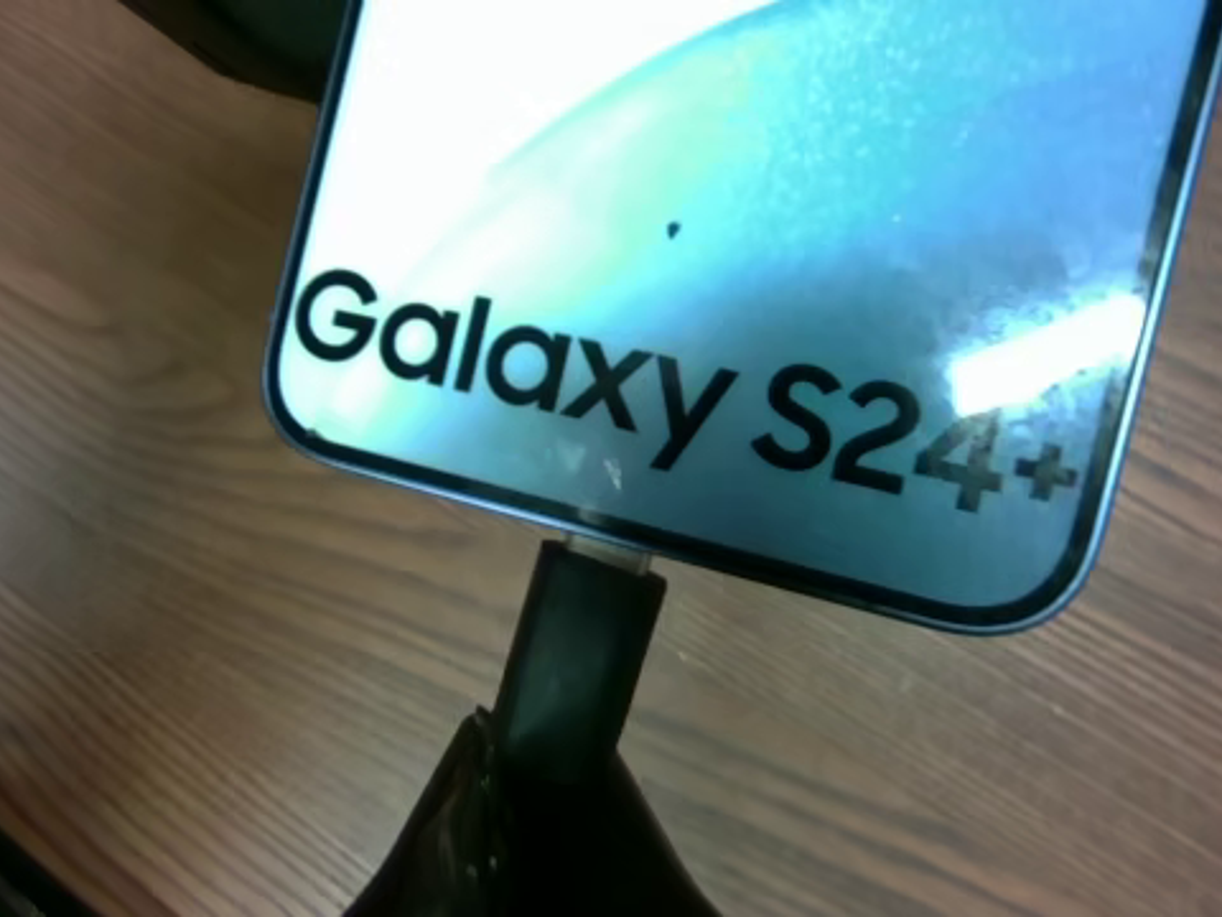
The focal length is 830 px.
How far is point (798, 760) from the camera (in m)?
0.26
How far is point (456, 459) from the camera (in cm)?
7.5
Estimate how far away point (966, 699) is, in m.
0.25
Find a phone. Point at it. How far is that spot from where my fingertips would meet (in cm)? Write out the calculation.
Where the fingertips would meet: pixel (551, 758), depth ≈ 9.5 cm
Phone: pixel (726, 271), depth ≈ 6.9 cm
Ahead = object depth - fingertip depth = 6.9 - 9.5 = -2.6 cm
Right of the fingertips ≈ 1.5 cm
Down from the fingertips ≈ -5.0 cm
Total distance = √(ahead² + right² + down²) = √((-2.6)² + 1.5² + (-5.0)²) = 5.8 cm
